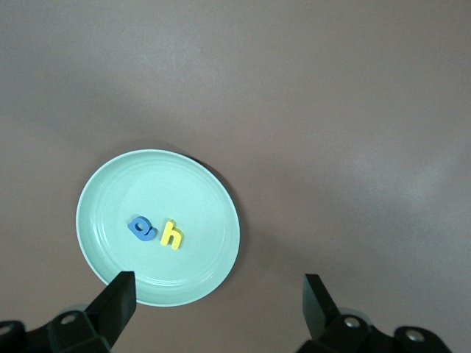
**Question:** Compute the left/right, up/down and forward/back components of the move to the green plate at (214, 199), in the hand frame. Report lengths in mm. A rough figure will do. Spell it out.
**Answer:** Eighteen millimetres to the left; twenty-two millimetres up; one hundred eighty-six millimetres forward.

